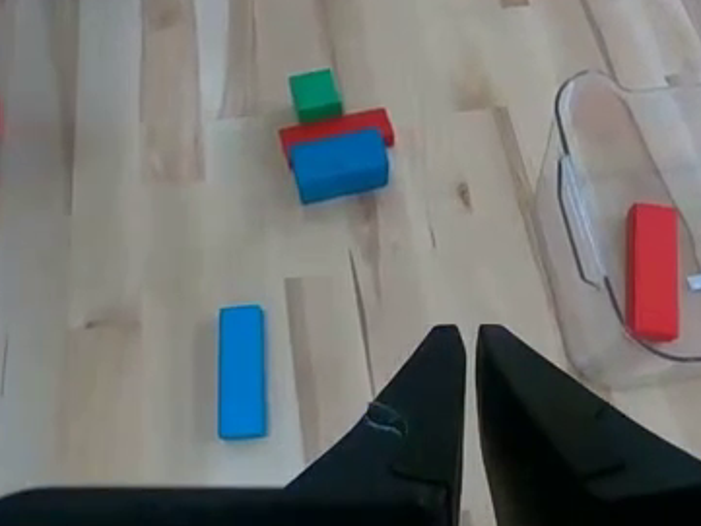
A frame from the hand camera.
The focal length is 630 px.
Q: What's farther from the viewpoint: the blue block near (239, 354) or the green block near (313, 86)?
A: The green block.
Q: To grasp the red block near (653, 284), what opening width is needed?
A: 3.2 centimetres.
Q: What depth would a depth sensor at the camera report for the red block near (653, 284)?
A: 39.4 centimetres.
